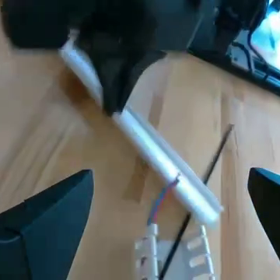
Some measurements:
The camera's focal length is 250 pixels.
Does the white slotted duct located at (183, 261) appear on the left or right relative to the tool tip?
Right.
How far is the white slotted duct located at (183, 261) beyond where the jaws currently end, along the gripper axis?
8.2 centimeters.
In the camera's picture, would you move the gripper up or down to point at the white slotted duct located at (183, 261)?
Down.
